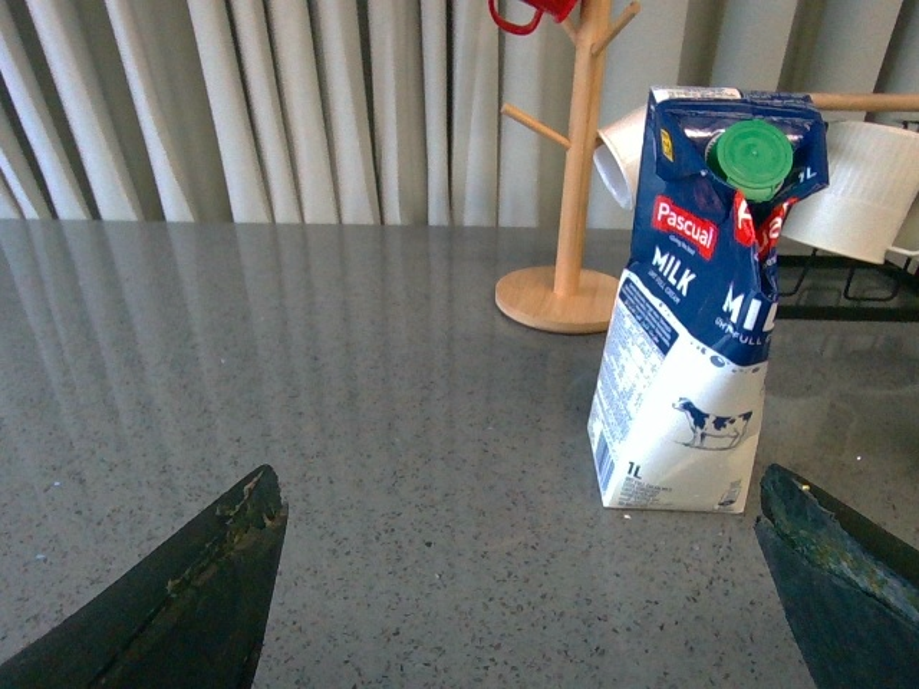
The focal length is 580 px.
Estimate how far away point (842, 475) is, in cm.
33.2
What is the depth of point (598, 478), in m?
0.323
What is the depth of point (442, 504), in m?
0.306
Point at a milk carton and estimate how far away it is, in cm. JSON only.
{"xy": [697, 302], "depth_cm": 24.3}
